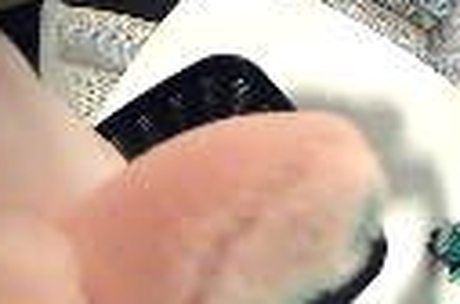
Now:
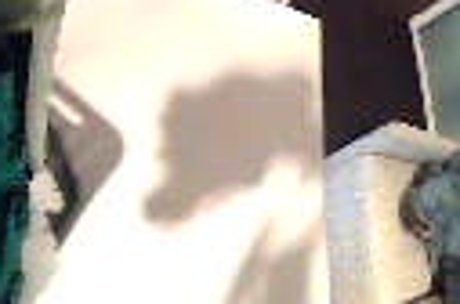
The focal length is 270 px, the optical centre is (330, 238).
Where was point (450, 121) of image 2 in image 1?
out of view
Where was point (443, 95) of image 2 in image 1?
out of view
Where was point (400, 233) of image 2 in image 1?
out of view
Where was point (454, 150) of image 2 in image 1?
out of view
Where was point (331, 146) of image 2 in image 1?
hidden
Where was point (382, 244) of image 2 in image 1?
out of view
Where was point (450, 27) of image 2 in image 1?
out of view
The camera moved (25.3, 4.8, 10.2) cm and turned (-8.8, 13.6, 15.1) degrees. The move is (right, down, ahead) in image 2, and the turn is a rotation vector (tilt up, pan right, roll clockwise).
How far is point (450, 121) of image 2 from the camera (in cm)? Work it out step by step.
Match in image 1: out of view, so can't triangulate
Depth by eye ≈ 204.0 cm
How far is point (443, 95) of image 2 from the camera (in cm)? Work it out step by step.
Match in image 1: out of view, so can't triangulate
Depth by eye ≈ 206.0 cm
